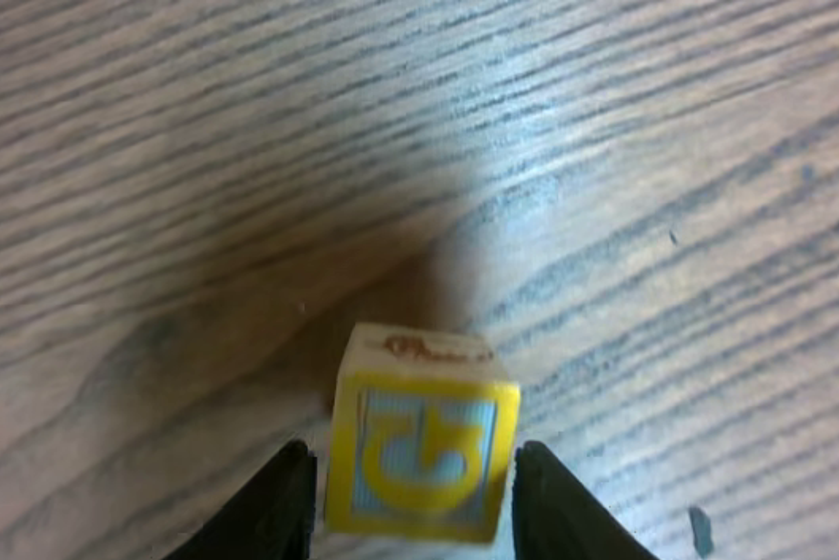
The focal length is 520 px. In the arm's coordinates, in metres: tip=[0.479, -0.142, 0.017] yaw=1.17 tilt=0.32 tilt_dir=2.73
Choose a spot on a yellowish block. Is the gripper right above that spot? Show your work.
Yellowish block: at (425, 414)
Spot straight below the gripper: (403, 469)
Gap right in the image ≈ 0.004 m
Gap up in the image ≈ 0.015 m
Image right, in the arm's axes = (cos(yaw), sin(yaw)) = (cos(1.17), sin(1.17)) = (0.390, 0.921)
Image up, in the arm's axes = (-sin(yaw), cos(yaw)) = (-0.921, 0.390)
Move = gap right * image right + gap up * image up = 0.004 * (0.390, 0.921) + 0.015 * (-0.921, 0.390) = (-0.012, 0.010) m
New position = tip + move = (0.479, -0.142) + (-0.012, 0.010) = (0.467, -0.132) m
Length of the move = sqrt((-0.012)^2 + 0.010^2) = 0.016 m
Lined up (within 0.02 m)? 0.016 < 0.02, so yes
